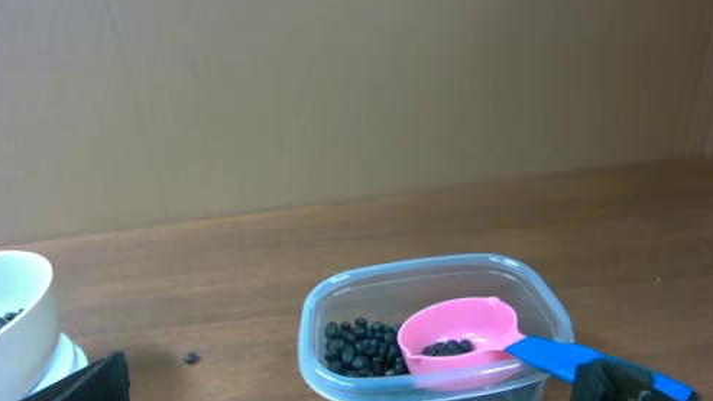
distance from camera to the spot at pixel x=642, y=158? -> 63.9 cm
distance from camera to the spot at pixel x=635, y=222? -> 49.8 cm
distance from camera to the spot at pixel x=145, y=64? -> 55.4 cm
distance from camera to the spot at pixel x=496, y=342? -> 30.4 cm
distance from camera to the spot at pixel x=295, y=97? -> 58.0 cm
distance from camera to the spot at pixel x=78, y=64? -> 55.0 cm
